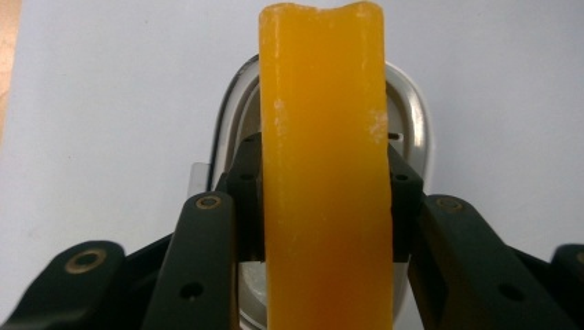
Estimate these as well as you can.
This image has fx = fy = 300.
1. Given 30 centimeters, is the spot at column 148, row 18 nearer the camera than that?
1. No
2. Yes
2. Yes
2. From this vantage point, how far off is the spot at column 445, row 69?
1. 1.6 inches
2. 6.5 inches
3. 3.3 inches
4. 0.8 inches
2. 6.5 inches
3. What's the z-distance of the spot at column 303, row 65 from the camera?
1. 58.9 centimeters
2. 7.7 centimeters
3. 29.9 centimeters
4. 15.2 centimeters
2. 7.7 centimeters
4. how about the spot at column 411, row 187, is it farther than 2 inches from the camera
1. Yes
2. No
1. Yes
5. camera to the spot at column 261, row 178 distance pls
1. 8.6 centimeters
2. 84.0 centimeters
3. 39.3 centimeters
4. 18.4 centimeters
1. 8.6 centimeters
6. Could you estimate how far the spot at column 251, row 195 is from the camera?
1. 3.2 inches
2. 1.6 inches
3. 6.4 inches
1. 3.2 inches
